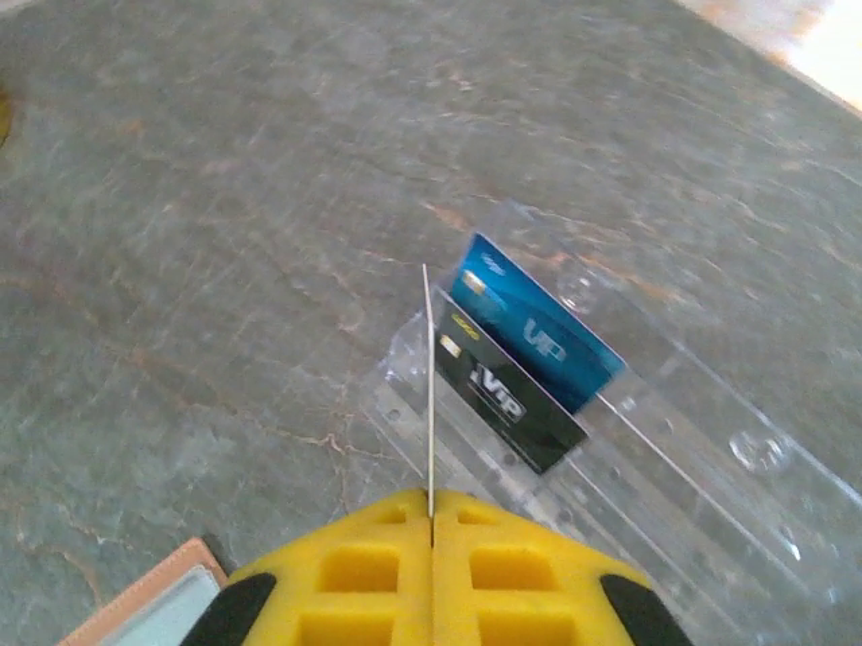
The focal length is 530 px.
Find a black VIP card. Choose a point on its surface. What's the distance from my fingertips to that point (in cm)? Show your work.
Where the fingertips would meet: pixel (438, 516), depth ≈ 9.3 cm
Black VIP card: pixel (516, 407), depth ≈ 24.4 cm
Ahead = object depth − fingertip depth = 24.4 − 9.3 = 15.1 cm
Right of the fingertips ≈ 3.7 cm
Down from the fingertips ≈ 0.6 cm
Total distance = √(ahead² + right² + down²) = √(15.1² + 3.7² + 0.6²) = 15.6 cm
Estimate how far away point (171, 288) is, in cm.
32.4
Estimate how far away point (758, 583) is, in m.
0.266
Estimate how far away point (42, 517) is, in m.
0.267
